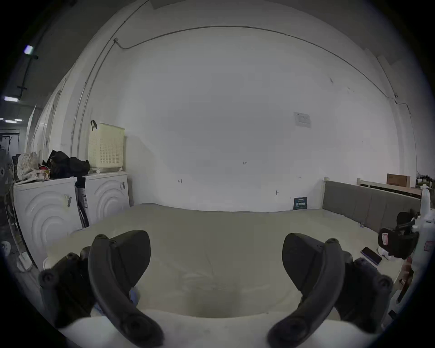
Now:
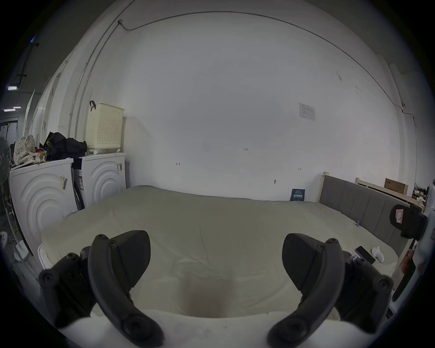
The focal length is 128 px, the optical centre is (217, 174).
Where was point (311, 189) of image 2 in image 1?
[313, 196]
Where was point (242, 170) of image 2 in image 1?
[243, 183]
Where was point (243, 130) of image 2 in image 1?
[241, 145]
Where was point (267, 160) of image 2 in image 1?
[266, 171]
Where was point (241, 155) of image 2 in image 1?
[241, 169]
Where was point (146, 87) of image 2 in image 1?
[145, 106]
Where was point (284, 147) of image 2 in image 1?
[282, 157]
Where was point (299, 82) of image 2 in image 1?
[292, 91]
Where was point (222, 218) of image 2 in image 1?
[226, 232]
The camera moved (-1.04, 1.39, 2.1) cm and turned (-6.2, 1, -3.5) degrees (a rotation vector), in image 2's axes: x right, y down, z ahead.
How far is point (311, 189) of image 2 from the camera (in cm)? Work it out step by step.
In image 1: (313, 196)
Lens distortion: too large to triangulate
Estimated depth: about 120.6 cm
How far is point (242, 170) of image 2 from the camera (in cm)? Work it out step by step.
In image 1: (243, 183)
Lens distortion: small
Corrected for the turn = (243, 183) rotated by (6.2, -1, 3.5) degrees = (240, 171)
Disparity in x = 240 - 242 = -2 px, too small to triangulate
Estimated depth: about 120.9 cm
